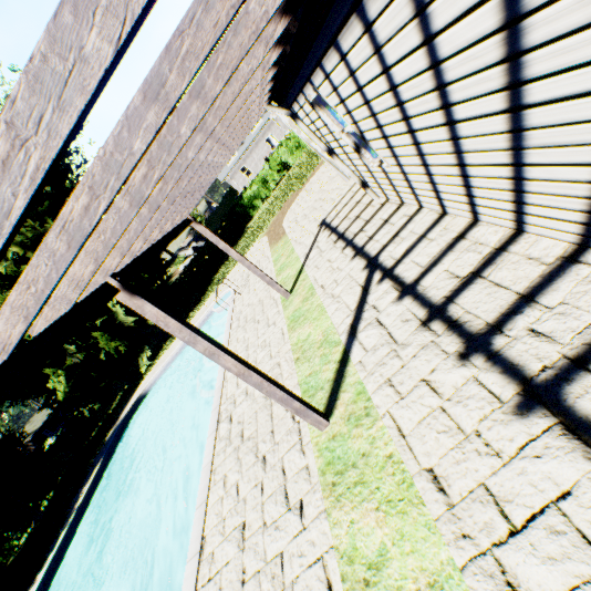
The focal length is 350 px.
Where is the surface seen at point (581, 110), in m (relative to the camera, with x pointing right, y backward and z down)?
(1.51, -1.98, -0.97)

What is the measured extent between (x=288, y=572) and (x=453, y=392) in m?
2.40

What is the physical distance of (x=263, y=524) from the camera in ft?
13.6

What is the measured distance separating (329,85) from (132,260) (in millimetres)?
3240

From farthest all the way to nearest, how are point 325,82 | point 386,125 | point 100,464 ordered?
point 100,464, point 325,82, point 386,125

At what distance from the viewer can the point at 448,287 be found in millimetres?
4254

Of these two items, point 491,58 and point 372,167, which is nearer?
point 491,58

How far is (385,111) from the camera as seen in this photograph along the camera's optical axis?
3890mm

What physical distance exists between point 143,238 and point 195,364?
16.3 metres

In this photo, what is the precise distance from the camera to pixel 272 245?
595 inches

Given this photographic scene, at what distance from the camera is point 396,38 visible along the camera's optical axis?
8.72 feet

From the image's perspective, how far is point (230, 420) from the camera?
692cm

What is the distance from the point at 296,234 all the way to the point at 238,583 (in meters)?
10.5

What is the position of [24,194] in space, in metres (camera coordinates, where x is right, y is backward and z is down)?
(-0.81, -1.04, -0.30)

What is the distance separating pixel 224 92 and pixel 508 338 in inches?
129

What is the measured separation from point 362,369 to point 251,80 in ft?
11.7

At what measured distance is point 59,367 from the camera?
68.9ft

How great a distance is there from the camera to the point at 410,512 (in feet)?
9.30

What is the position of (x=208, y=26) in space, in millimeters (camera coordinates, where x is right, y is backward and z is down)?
(-391, -1624, -1199)

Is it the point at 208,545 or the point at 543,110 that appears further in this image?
the point at 208,545

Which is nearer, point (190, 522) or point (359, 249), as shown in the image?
point (359, 249)

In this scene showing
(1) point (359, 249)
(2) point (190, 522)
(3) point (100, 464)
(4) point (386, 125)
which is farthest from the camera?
(3) point (100, 464)

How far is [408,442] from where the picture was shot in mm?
3278
